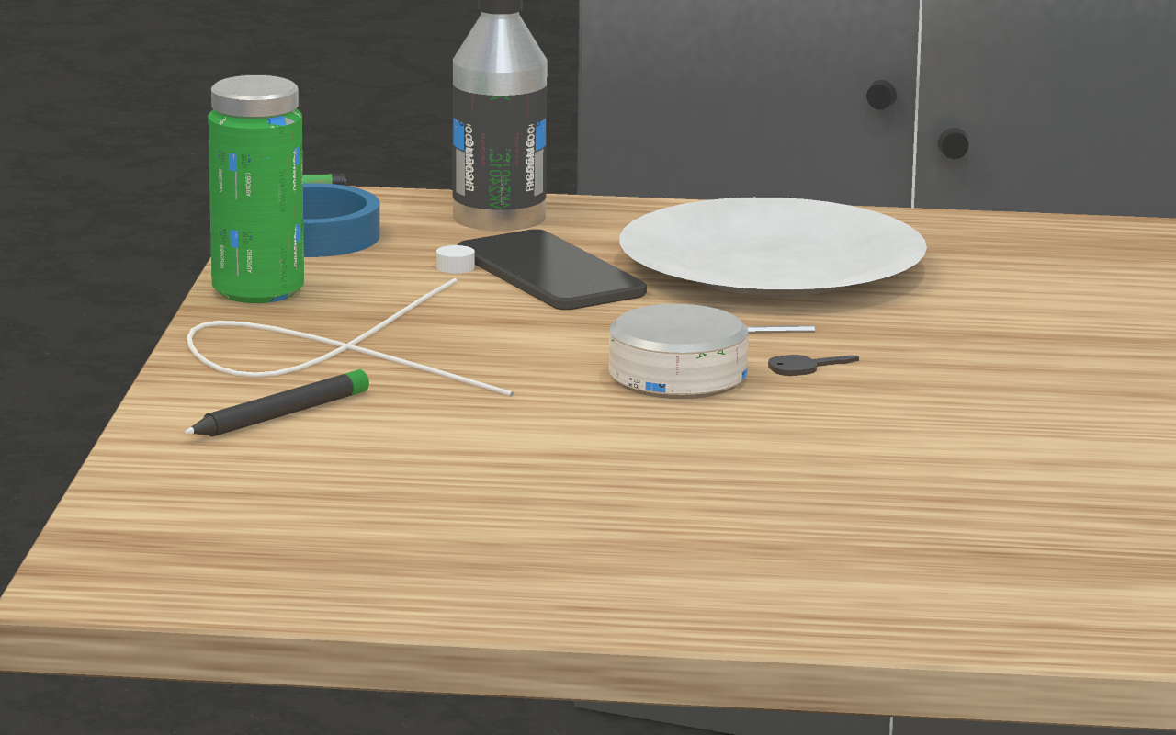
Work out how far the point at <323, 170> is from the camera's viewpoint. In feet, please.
18.5 feet
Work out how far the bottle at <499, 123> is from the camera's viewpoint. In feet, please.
8.7 feet
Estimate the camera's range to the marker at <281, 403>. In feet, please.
7.6 feet
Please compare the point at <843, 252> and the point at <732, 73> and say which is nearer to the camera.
The point at <843, 252>
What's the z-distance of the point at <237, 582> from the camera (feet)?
6.8 feet
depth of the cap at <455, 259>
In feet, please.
8.4 feet
